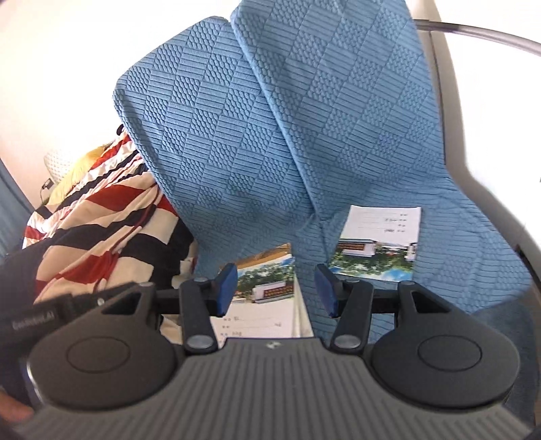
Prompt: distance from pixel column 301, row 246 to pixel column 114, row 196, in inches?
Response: Approximately 23.2 inches.

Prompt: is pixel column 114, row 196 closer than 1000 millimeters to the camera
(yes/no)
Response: Yes.

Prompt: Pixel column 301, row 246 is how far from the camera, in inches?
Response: It's 22.2 inches away.

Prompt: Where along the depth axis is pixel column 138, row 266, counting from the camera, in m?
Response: The depth is 0.521 meters.

